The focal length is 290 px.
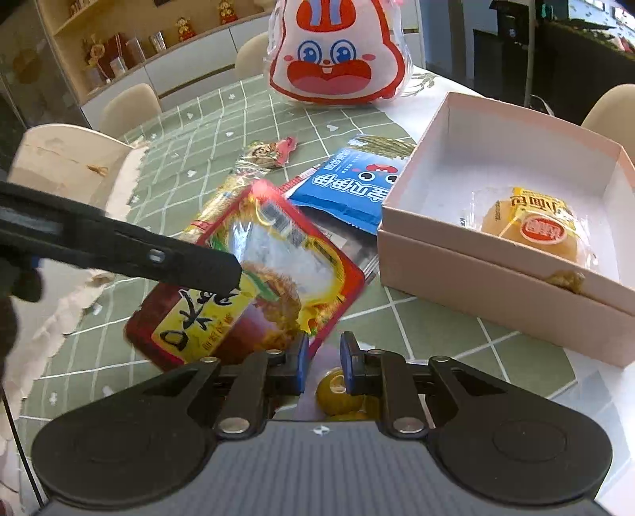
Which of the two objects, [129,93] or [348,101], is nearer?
[348,101]

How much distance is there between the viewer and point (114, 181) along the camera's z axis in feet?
1.322

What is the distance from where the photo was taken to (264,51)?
30.67 inches

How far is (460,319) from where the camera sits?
169 millimetres

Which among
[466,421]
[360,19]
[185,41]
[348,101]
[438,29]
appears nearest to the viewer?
[466,421]

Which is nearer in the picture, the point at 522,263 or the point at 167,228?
the point at 522,263

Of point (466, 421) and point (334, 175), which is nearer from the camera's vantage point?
point (466, 421)

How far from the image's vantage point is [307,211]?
0.231m

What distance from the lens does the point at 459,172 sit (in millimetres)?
253

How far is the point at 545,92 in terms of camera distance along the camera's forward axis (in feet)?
4.481

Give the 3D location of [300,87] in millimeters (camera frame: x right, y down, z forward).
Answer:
(-30, -268, 380)

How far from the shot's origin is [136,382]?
0.181 metres

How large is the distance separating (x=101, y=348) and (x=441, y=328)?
0.914ft

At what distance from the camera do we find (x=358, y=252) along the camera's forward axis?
212 millimetres

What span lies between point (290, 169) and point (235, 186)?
0.222ft

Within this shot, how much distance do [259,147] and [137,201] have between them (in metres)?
0.198

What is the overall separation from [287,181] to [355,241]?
113 millimetres

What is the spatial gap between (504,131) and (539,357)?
21.0 centimetres

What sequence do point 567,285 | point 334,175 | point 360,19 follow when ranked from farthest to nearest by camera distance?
point 360,19
point 334,175
point 567,285

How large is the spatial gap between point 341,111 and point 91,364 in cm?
44.0

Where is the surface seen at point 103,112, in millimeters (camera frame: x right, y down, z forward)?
(-870, -625, 824)

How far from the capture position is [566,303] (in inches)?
4.49

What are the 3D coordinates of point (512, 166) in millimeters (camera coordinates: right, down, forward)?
(193, -103, 239)
